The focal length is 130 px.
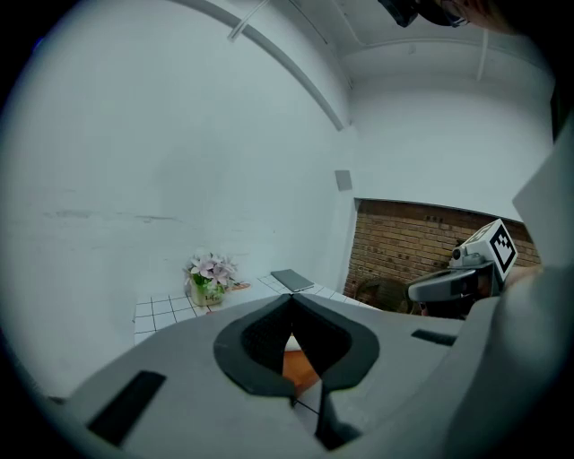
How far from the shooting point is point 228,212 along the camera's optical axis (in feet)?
1.781

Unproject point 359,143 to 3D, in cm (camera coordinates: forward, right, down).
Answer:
(121.5, 76.4, -90.8)

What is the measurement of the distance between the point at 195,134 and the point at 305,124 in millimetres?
744

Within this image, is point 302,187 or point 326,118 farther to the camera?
point 326,118

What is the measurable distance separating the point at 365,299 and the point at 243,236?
1.457 meters

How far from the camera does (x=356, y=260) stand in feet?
4.562

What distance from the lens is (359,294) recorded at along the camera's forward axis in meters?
1.264

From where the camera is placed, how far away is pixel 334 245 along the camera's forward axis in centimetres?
134.0

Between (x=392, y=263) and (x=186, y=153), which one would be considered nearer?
(x=186, y=153)

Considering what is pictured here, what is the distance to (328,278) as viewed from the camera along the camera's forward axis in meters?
1.360

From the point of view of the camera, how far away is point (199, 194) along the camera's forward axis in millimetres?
443

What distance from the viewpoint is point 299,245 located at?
3.120 ft

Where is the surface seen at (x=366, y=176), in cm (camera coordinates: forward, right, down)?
(118.4, 77.7, -51.9)

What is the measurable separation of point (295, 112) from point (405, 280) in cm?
171.2

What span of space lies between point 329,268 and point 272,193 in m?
1.038

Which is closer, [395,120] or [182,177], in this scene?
[182,177]

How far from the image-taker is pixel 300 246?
97.5 centimetres
